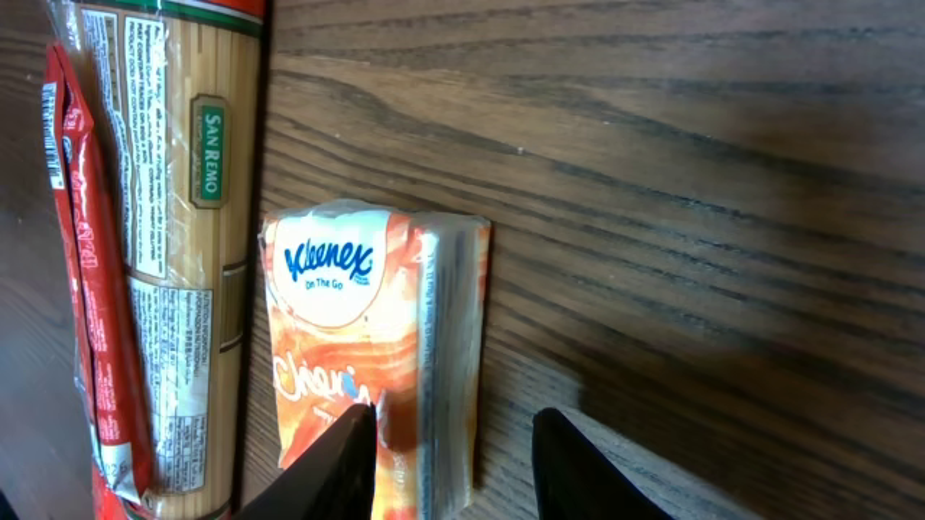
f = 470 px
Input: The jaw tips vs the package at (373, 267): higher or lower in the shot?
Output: The jaw tips are lower in the shot.
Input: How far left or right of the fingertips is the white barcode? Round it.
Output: Close to 13 centimetres left.
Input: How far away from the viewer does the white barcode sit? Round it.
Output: 14 centimetres from the camera.
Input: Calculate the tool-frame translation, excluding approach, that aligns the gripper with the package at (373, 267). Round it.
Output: The gripper should go 2 centimetres left and 3 centimetres up.
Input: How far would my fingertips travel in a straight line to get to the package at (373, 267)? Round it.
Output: About 4 centimetres from the package at (373, 267).
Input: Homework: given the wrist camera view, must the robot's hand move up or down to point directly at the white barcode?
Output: The gripper should go up.
